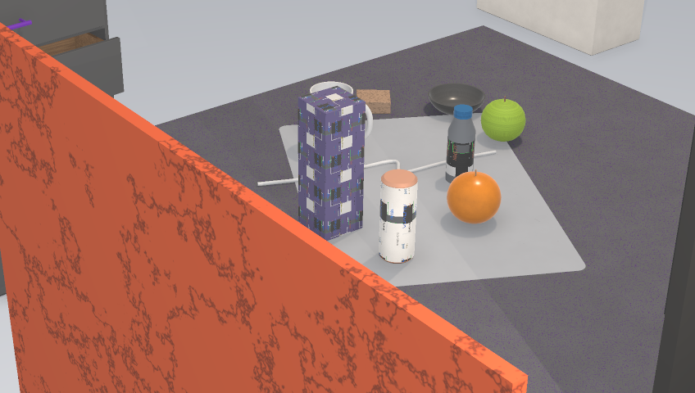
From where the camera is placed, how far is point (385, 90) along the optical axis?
236.3 cm

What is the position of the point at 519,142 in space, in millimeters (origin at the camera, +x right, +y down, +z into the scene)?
(301, -96, 2237)

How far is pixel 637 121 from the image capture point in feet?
7.60

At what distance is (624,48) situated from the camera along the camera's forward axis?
483.7 cm

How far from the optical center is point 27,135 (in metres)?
1.93

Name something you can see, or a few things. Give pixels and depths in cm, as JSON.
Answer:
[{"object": "bowl", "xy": [455, 97], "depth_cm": 237.5}, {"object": "box", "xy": [376, 100], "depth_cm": 232.4}]

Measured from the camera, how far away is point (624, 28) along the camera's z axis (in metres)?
4.83

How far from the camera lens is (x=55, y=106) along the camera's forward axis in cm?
181.5

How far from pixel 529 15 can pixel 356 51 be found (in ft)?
2.35

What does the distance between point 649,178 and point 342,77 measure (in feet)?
2.13

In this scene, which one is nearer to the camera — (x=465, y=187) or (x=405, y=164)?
(x=465, y=187)

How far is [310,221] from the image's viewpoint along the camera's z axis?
1.95 meters

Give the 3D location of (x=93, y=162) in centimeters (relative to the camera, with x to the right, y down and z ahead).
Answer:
(-35.1, -4.7, 176.7)

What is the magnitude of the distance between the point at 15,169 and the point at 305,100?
494mm

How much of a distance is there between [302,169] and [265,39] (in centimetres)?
300.3

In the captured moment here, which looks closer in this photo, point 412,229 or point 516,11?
point 412,229

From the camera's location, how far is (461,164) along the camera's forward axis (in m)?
2.08

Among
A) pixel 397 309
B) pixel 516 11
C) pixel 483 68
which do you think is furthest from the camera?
pixel 516 11
